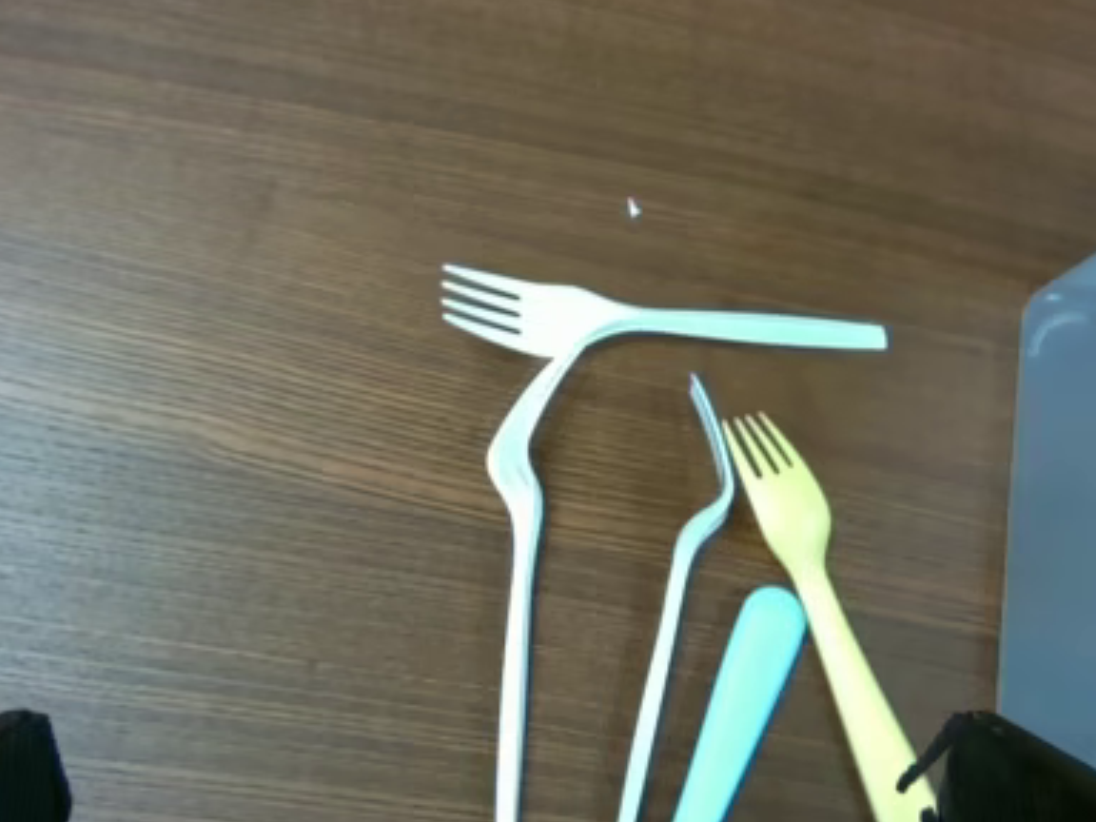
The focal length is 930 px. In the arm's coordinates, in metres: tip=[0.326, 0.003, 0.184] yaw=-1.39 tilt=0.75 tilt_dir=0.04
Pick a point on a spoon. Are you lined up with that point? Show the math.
Spoon: at (769, 629)
Where the gripper would land, going straight down: (415, 717)
Gap right in the picture ≈ 0.114 m
Gap up in the picture ≈ 0.028 m
Picture right, in the arm's axes = (cos(yaw), sin(yaw)) = (cos(-1.39), sin(-1.39)) = (0.180, -0.984)
Picture up, in the arm's axes = (-sin(yaw), cos(yaw)) = (0.984, 0.180)
Move = gap right * picture right + gap up * picture up = 0.114 * (0.180, -0.984) + 0.028 * (0.984, 0.180) = (0.048, -0.107) m
New position = tip + move = (0.326, 0.003) + (0.048, -0.107) = (0.374, -0.104) m
Length of the move = sqrt(0.048^2 + (-0.107)^2) = 0.117 m
Lined up (within 0.02 m)? 0.117 >= 0.02, so no
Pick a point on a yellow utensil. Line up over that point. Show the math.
Yellow utensil: at (786, 498)
Where the gripper would land, going straight down: (415, 717)
Gap right in the picture ≈ 0.122 m
Gap up in the picture ≈ 0.072 m
Picture right, in the arm's axes = (cos(yaw), sin(yaw)) = (cos(-1.39), sin(-1.39)) = (0.180, -0.984)
Picture up, in the arm's axes = (-sin(yaw), cos(yaw)) = (0.984, 0.180)
Move = gap right * picture right + gap up * picture up = 0.122 * (0.180, -0.984) + 0.072 * (0.984, 0.180) = (0.093, -0.107) m
New position = tip + move = (0.326, 0.003) + (0.093, -0.107) = (0.419, -0.104) m
Length of the move = sqrt(0.093^2 + (-0.107)^2) = 0.142 m
Lined up before the move (within 0.02 m)? 0.142 >= 0.02, so no
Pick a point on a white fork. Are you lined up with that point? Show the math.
White fork: at (540, 318)
Where the gripper would land, going straight down: (415, 717)
Gap right in the picture ≈ 0.038 m
Gap up in the picture ≈ 0.133 m
Picture right, in the arm's axes = (cos(yaw), sin(yaw)) = (cos(-1.39), sin(-1.39)) = (0.180, -0.984)
Picture up, in the arm's axes = (-sin(yaw), cos(yaw)) = (0.984, 0.180)
Move = gap right * picture right + gap up * picture up = 0.038 * (0.180, -0.984) + 0.133 * (0.984, 0.180) = (0.138, -0.013) m
New position = tip + move = (0.326, 0.003) + (0.138, -0.013) = (0.464, -0.010) m
Length of the move = sqrt(0.138^2 + (-0.013)^2) = 0.139 m
Lined up (within 0.02 m)? 0.139 >= 0.02, so no
